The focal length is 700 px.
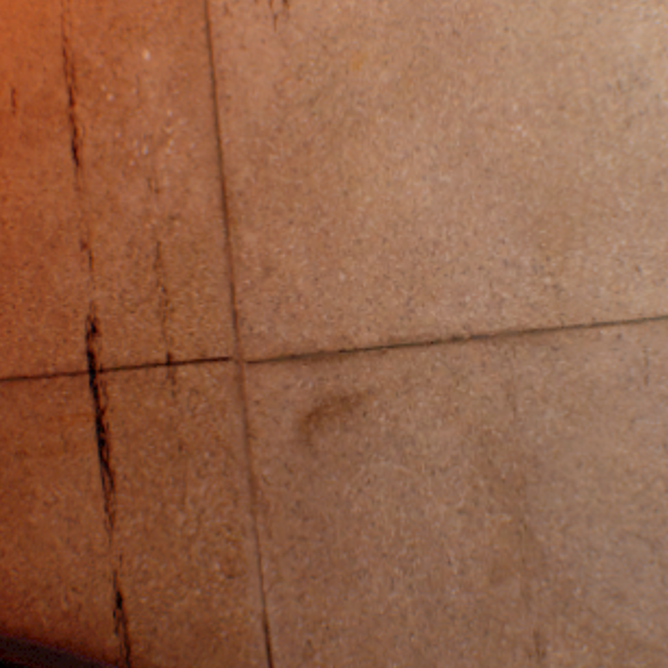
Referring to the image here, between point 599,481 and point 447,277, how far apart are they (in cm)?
57

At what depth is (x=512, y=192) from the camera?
1.53 meters

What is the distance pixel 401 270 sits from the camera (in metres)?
1.64

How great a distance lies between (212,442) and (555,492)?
880mm

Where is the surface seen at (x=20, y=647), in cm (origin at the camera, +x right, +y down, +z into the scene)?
(-79, 80, 194)

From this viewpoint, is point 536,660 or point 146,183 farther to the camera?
point 146,183

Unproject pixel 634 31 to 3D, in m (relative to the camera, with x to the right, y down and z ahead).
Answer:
(0.65, -0.65, 1.40)

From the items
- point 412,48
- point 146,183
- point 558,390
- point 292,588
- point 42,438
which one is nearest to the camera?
point 558,390

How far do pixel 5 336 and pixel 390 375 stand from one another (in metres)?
1.17

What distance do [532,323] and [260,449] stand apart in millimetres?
759

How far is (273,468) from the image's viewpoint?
1.80 metres

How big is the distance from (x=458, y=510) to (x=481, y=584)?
18 cm

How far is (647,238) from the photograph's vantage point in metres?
1.41

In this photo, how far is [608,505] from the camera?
4.83 feet

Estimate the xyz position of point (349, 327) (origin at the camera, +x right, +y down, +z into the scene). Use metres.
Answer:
(0.05, -0.02, 1.70)

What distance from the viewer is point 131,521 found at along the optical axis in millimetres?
1980

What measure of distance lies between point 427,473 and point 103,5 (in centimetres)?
151

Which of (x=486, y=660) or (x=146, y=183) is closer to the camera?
(x=486, y=660)

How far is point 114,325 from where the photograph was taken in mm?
1978

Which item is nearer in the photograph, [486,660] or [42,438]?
[486,660]

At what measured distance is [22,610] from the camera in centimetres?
214

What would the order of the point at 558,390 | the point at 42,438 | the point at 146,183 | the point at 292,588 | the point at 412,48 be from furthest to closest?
the point at 42,438 > the point at 146,183 > the point at 292,588 > the point at 412,48 > the point at 558,390

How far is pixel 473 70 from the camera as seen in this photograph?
1.55 metres
